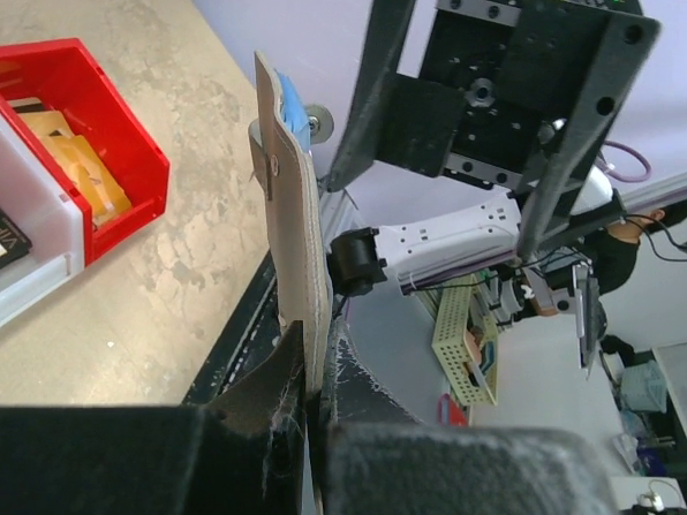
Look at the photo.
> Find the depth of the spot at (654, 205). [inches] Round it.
31
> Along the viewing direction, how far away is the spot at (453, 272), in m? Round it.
0.97
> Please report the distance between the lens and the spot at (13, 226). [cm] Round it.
38
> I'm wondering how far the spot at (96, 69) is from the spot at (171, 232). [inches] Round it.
7
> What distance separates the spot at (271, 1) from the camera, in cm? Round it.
74
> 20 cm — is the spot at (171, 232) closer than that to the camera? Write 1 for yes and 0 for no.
0
